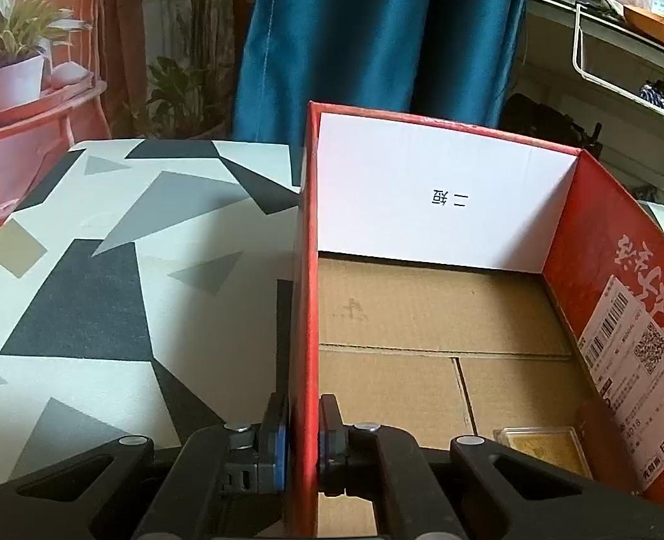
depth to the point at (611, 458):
10 inches
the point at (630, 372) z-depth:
10 inches
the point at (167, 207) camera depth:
17 inches
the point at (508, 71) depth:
24 inches
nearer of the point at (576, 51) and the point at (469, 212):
The point at (469, 212)
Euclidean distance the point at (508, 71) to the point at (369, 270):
17 inches
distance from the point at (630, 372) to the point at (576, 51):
24 inches
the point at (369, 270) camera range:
15 inches
